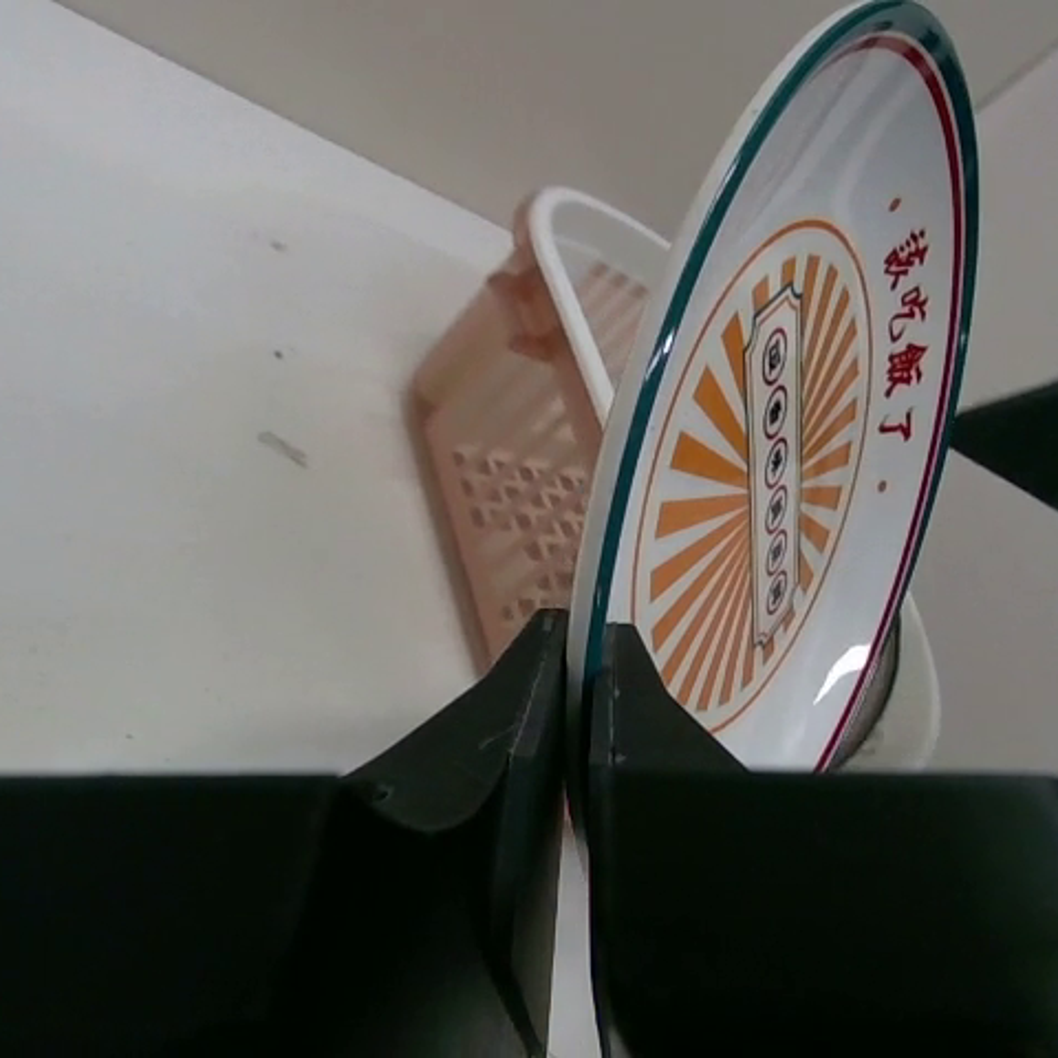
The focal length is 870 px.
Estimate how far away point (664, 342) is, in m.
0.124
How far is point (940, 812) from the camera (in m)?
0.033
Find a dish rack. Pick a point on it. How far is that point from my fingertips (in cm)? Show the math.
Where the fingertips would meet: at (584, 634), depth: about 14.9 cm
Dish rack: at (514, 386), depth: about 49.3 cm
Forward = object depth - fingertip depth = 49.3 - 14.9 = 34.4 cm
Right of the fingertips: about -5.3 cm
Down from the fingertips: about -10.2 cm
Total distance = sqrt(forward^2 + right^2 + down^2) = sqrt(34.4^2 + (-5.3)^2 + (-10.2)^2) = 36.3 cm
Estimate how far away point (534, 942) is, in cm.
8.9
